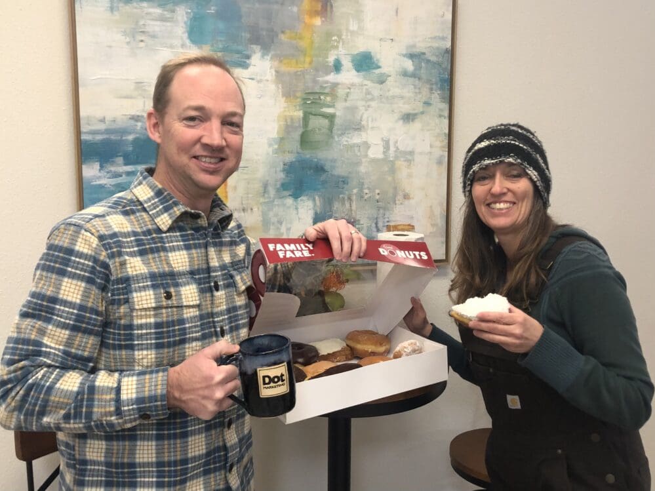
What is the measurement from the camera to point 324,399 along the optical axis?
3.43 feet

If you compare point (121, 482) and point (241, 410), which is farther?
point (241, 410)

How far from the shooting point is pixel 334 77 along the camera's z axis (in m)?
1.82

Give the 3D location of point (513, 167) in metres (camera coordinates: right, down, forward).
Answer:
(0.50, -0.21, 1.27)

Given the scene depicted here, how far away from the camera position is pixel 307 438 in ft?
6.56

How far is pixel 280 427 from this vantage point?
1949mm

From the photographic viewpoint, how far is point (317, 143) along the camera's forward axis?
1824mm

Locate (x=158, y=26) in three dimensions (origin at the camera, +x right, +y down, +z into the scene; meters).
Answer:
(-0.57, -0.74, 1.58)

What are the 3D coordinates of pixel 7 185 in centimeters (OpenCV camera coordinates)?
(-105, -20, 152)

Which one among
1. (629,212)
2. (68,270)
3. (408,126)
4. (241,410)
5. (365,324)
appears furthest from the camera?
(629,212)

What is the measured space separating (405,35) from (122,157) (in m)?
1.20

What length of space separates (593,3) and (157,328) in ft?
7.78

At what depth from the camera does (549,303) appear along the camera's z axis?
118 centimetres

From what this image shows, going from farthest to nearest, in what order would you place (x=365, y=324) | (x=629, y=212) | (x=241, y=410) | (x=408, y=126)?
(x=629, y=212) → (x=408, y=126) → (x=365, y=324) → (x=241, y=410)

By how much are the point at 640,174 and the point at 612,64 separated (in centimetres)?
57

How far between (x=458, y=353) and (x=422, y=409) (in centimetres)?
75

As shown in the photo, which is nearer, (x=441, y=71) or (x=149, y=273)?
(x=149, y=273)

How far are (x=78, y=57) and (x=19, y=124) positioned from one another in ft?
0.95

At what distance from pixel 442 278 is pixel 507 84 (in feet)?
3.02

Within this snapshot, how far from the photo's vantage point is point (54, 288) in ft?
2.99

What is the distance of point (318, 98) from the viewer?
180 cm

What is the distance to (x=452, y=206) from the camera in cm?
208
